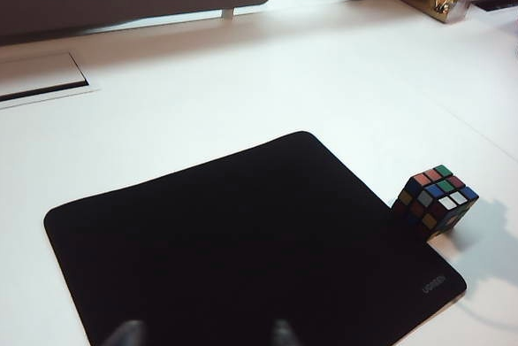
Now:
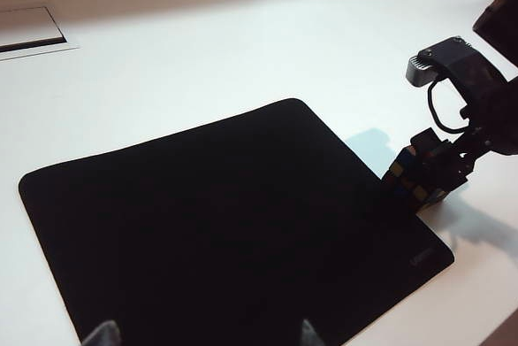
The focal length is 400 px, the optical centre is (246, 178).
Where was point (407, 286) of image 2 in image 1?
[419, 314]
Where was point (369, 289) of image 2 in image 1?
[381, 318]
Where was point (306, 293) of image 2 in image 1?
[317, 321]
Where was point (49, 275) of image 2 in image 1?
[71, 305]
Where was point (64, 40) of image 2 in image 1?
[86, 83]
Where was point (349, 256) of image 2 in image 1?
[360, 284]
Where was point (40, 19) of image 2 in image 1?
[65, 65]
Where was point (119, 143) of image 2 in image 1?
[135, 179]
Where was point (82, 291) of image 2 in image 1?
[101, 320]
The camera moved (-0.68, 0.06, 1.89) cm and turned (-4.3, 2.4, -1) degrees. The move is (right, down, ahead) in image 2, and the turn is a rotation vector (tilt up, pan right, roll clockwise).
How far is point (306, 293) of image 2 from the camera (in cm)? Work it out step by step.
Match in image 1: (317, 321)
Lens distortion: small
With the camera's turn undone = (317, 321) rotated by (4.3, -2.4, 1) degrees = (296, 288)
Shift in x = 296 − 306 = -10 px
Pixels from centre = 296 − 246 = 50 px
Depth = (focal length × move right − pixels from centre × move ahead) ÷ shift = (400 × (-0.68) − 50 × 1.89) ÷ (-10) = (-272 − 94.5) ÷ (-10) = -366.5 ÷ (-10) = 36.6 cm
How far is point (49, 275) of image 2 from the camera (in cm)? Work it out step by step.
Match in image 1: (71, 305)
Lens distortion: small
With the camera's turn undone = (71, 305) rotated by (4.3, -2.4, 1) degrees = (53, 272)
Shift in x = 53 − 49 = 4 px, too small to triangulate
Depth ≈ 34.2 cm
